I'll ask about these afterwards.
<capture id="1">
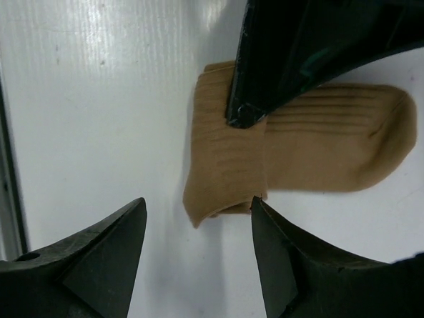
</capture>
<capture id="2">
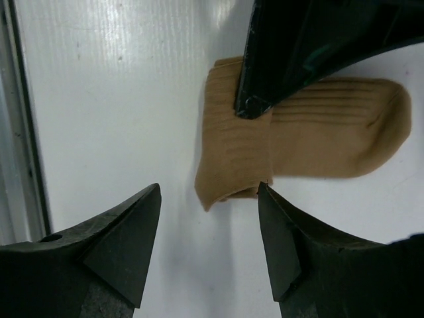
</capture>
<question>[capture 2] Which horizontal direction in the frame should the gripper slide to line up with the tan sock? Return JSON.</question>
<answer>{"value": "right"}</answer>
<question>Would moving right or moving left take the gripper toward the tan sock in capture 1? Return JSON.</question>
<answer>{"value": "right"}</answer>
